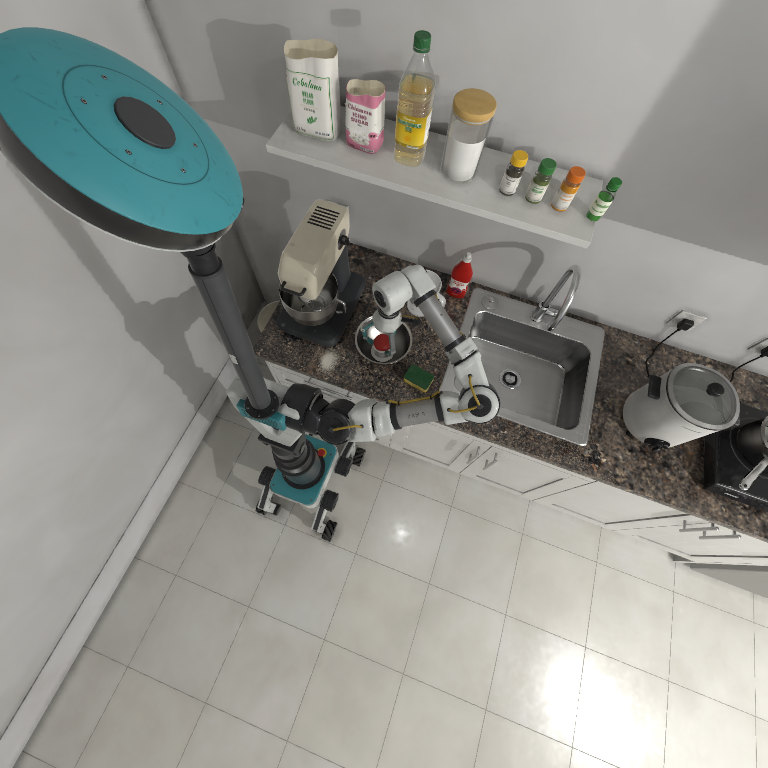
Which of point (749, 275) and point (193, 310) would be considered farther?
point (193, 310)

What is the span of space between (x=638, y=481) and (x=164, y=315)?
1867 mm

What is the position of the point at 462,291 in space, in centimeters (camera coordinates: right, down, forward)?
(30.6, -36.0, 150.9)

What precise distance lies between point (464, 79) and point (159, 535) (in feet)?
7.533

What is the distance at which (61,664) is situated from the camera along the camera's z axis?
169.7 centimetres

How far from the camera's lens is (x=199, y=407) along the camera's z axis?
6.780 feet

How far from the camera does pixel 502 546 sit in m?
2.046

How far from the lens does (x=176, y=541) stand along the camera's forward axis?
6.522 ft

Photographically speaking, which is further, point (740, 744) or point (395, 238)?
point (740, 744)

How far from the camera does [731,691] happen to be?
72.32 inches

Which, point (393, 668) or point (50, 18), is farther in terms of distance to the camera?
point (393, 668)

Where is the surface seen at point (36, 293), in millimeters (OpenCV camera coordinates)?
(-959, -250, 1070)

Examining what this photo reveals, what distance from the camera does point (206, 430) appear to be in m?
2.213

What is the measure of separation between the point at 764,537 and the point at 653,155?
1223 mm

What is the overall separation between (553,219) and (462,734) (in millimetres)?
2120

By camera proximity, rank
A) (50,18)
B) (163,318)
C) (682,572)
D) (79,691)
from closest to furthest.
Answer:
(50,18) → (163,318) → (79,691) → (682,572)

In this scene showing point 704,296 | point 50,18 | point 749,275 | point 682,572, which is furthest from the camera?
point 682,572

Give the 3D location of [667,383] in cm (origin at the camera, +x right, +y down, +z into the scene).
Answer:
(85.8, -0.2, 117.3)

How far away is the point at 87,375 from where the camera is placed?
4.337 feet

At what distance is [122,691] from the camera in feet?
5.702

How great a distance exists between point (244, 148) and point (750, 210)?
1.563 meters

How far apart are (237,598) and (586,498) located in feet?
5.585

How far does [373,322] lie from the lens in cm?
110.8
